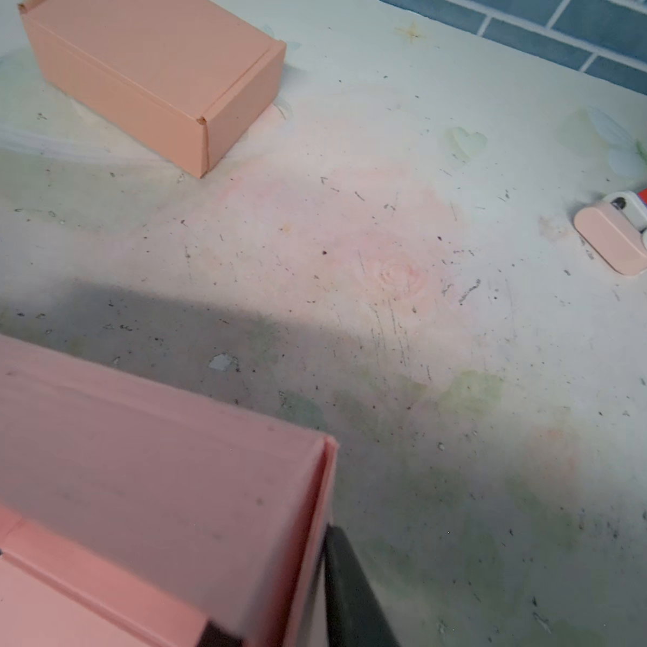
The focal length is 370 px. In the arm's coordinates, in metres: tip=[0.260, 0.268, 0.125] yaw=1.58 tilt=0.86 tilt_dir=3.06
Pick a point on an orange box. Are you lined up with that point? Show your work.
Orange box: at (167, 66)
Spot straight below the gripper: (286, 547)
Gap right in the image ≈ -0.075 m
Gap up in the image ≈ 0.269 m
Image right, in the arm's axes = (cos(yaw), sin(yaw)) = (cos(1.58), sin(1.58)) = (-0.009, 1.000)
Image up, in the arm's axes = (-sin(yaw), cos(yaw)) = (-1.000, -0.009)
Move = gap right × image right + gap up × image up = -0.075 × (-0.009, 1.000) + 0.269 × (-1.000, -0.009) = (-0.268, -0.077) m
Goal = tip + move = (0.260, 0.268) + (-0.268, -0.077) = (-0.008, 0.191) m
Length of the move = √((-0.268)² + (-0.077)²) = 0.279 m
Lined up (within 0.02 m)? 0.279 ≥ 0.02, so no
